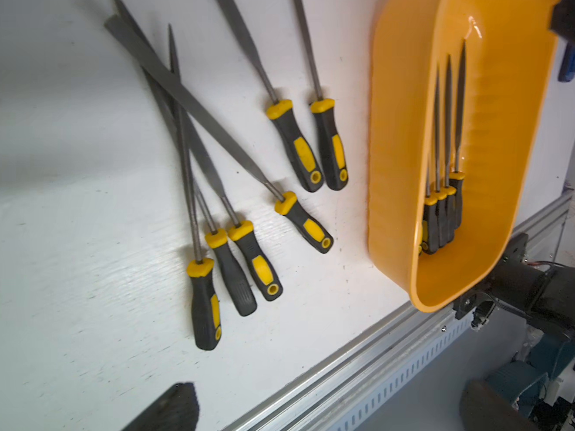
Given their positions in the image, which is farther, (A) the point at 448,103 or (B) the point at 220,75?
(A) the point at 448,103

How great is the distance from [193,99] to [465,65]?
255 millimetres

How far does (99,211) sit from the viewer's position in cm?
16.6

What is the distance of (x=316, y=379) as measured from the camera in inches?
11.37

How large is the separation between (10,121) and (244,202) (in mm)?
108

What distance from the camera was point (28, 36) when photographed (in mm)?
138

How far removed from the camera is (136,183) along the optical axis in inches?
6.67

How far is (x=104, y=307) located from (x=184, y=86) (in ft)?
0.402

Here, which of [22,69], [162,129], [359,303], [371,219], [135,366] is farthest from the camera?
[359,303]

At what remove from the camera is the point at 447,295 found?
25.3 centimetres

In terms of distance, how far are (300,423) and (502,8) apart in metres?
0.412

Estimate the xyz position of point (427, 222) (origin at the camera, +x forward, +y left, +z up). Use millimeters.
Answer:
(281, -144, -7)

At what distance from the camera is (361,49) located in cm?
21.0

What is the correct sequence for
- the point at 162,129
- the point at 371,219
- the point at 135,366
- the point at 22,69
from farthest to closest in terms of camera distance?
the point at 371,219
the point at 135,366
the point at 162,129
the point at 22,69

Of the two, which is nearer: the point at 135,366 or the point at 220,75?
the point at 220,75

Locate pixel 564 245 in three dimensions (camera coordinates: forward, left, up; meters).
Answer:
(0.580, -0.636, -0.064)

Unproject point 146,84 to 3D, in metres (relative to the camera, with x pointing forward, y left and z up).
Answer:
(0.160, 0.068, 0.060)

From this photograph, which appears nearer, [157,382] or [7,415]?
[7,415]

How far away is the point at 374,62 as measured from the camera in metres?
0.210

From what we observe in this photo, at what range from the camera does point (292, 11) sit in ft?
0.595

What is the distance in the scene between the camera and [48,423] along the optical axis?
183 mm

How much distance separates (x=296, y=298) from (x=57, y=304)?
14.9cm

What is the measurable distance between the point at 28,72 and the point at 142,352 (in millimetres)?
148
